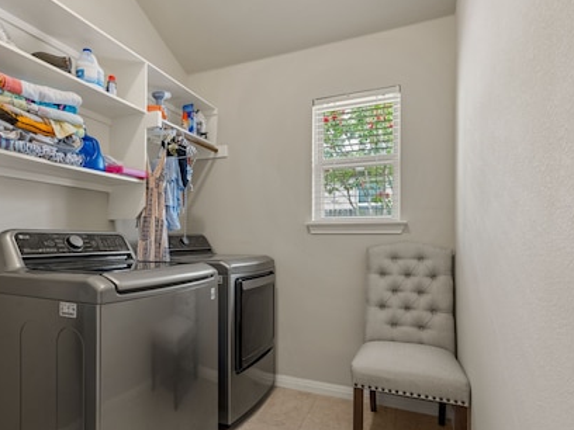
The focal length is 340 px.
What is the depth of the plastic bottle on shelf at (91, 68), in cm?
178.9
